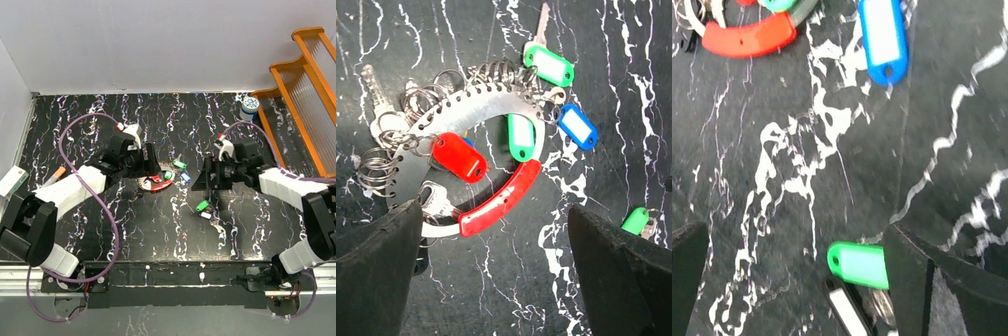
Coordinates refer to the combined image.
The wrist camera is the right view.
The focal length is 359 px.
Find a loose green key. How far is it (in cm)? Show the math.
Pixel: (859, 264)
Opposite edges: (856, 284), (860, 244)
Size in the image = √((860 - 856)² + (284 - 244)²) = 40 px
Real size ≈ 2.4 cm
Distance from the camera = focal length · real size / size in the image = 359 · 2.4 / 40 = 21.5 cm
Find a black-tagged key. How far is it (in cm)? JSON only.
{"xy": [848, 312], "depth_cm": 21.4}
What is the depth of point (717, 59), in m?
0.26
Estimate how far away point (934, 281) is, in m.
0.09
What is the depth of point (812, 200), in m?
0.22
